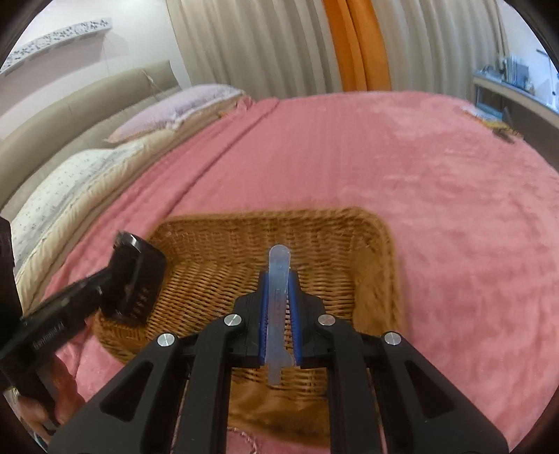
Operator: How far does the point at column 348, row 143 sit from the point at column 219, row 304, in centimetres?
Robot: 42.7cm
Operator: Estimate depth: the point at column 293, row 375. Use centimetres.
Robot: 14.3cm
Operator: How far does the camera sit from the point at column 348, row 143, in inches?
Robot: 17.8in
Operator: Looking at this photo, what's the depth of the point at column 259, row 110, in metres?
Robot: 0.945m
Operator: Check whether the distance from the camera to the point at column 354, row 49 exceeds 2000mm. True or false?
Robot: false
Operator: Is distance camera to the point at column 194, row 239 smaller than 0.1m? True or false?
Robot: false
